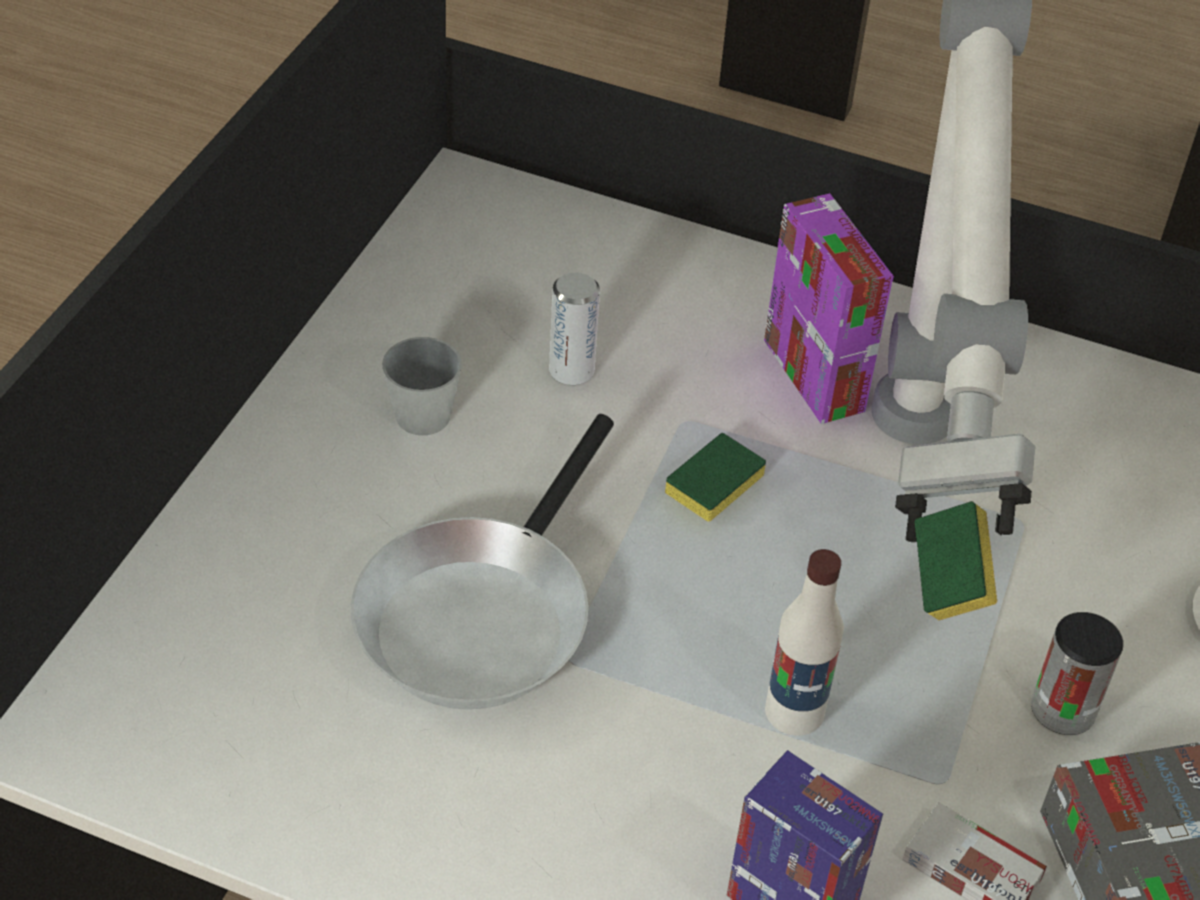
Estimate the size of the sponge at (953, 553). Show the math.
True size ≈ 10.4 cm
Edges: (948, 508), (961, 613)
Size in the image = √((961 − 948)² + (613 − 508)²) = 106 px
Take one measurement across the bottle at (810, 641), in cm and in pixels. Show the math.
True size ≈ 5.8 cm
Edges: (778, 636), (839, 647)
Size in the image = √((839 − 778)² + (647 − 636)²) = 62 px
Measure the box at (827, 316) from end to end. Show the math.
True size ≈ 23.4 cm
Edges: (813, 411), (843, 211)
Size in the image = √((843 − 813)² + (411 − 211)²) = 202 px
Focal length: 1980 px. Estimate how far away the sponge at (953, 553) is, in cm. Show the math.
Distance = focal length × true size ÷ size in the image = 1980 × 10.4 ÷ 106 = 194.3 cm
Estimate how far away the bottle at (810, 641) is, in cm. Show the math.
Distance = focal length × true size ÷ size in the image = 1980 × 5.8 ÷ 62 = 185.2 cm
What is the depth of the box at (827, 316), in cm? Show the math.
Distance = focal length × true size ÷ size in the image = 1980 × 23.4 ÷ 202 = 229.4 cm
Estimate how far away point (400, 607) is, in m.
2.048
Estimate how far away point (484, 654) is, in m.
2.012
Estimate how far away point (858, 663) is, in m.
2.031
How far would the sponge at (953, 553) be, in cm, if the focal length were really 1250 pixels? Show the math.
Distance = focal length × true size ÷ size in the image = 1250 × 10.4 ÷ 106 = 122.6 cm
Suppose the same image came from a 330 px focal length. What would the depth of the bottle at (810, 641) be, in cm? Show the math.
Distance = focal length × true size ÷ size in the image = 330 × 5.8 ÷ 62 = 30.9 cm
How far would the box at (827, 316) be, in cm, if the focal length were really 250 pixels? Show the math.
Distance = focal length × true size ÷ size in the image = 250 × 23.4 ÷ 202 = 29.0 cm
